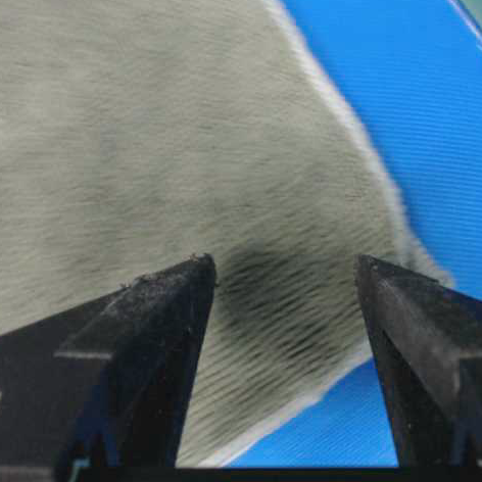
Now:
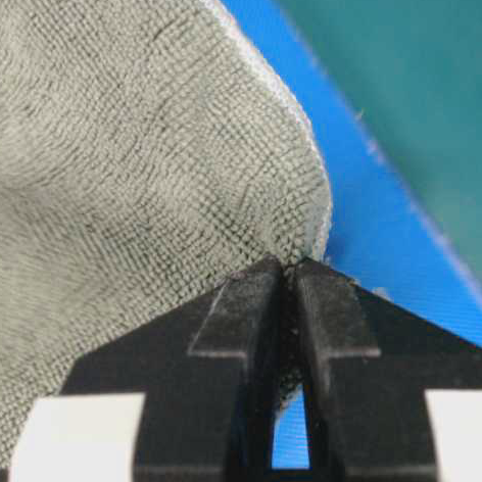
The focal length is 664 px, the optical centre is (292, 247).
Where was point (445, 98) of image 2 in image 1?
out of view
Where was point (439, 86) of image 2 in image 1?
out of view
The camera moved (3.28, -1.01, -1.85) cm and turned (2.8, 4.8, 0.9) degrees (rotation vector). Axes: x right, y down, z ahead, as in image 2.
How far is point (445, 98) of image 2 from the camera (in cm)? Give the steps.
Same point in image 1: out of view, so can't triangulate
Depth by eye ≈ 21.9 cm
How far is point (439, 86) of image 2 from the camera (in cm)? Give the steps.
Same point in image 1: out of view, so can't triangulate
Depth by eye ≈ 21.9 cm
